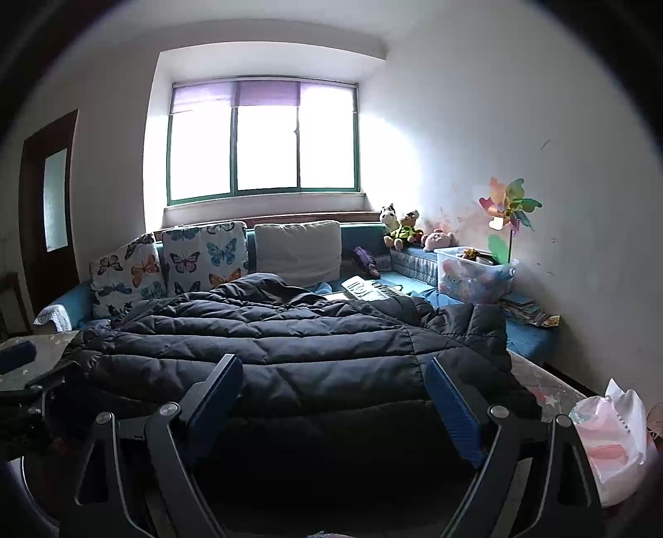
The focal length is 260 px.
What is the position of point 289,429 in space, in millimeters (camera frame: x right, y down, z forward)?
(-26, 85, 133)

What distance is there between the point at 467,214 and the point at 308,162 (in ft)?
7.490

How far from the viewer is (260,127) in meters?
2.796

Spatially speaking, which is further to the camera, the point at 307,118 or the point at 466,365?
the point at 307,118

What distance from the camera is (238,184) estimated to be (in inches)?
117.61

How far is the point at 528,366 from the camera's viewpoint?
27.0 centimetres

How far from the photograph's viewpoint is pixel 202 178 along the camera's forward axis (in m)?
2.811

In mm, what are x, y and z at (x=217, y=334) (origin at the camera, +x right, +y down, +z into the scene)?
(-116, 49, 235)

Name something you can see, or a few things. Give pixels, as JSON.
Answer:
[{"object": "plastic bag", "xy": [613, 438]}]

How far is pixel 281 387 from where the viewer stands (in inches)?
6.09

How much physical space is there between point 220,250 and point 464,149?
7.062 ft

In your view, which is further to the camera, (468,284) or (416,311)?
(468,284)

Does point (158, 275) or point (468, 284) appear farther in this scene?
point (158, 275)

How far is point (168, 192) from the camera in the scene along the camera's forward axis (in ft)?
8.871

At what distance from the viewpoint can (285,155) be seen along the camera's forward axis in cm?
302.3

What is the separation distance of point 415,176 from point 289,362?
95.71 inches

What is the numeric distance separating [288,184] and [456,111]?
2.298 m

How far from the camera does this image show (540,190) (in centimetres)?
100.3
